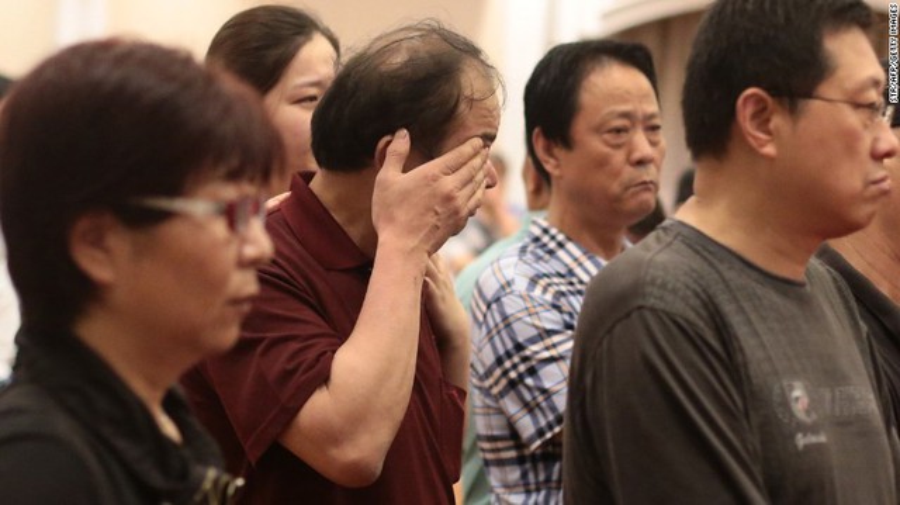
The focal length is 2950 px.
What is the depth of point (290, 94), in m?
5.293
